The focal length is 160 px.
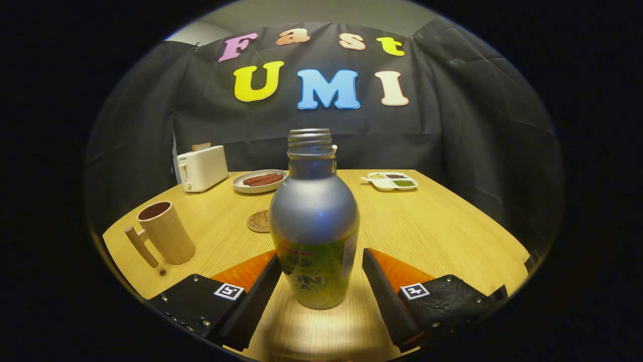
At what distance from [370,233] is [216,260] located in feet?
0.909

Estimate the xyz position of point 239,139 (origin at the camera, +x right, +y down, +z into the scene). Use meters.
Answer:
(-0.489, -0.314, 0.808)

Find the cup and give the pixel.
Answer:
(163,232)

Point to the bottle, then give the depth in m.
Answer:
(314, 221), 0.090 m

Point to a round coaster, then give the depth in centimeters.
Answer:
(258, 221), 31.8 centimeters

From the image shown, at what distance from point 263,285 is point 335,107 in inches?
33.54

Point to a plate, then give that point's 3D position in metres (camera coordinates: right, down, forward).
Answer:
[259, 181], at (-0.220, -0.023, 0.523)

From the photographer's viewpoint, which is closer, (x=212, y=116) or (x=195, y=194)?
(x=195, y=194)

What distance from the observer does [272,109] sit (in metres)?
0.754

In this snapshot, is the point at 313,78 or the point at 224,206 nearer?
the point at 224,206

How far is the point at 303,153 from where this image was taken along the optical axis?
9.2 cm

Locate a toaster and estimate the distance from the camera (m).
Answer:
[202,168], 0.493 m

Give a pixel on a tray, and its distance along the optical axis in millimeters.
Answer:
(392,181), 485 millimeters

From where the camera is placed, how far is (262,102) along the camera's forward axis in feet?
2.432

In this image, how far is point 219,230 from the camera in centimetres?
28.6

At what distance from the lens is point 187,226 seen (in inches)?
11.48

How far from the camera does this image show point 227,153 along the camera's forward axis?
83.4cm

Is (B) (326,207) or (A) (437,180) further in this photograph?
(A) (437,180)

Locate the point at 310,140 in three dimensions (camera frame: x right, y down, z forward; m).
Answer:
(-0.008, -0.031, 0.089)

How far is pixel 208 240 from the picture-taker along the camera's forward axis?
0.253 m

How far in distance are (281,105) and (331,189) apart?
33.52 inches

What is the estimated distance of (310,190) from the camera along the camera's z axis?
9.6 centimetres

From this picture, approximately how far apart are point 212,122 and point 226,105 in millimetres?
151
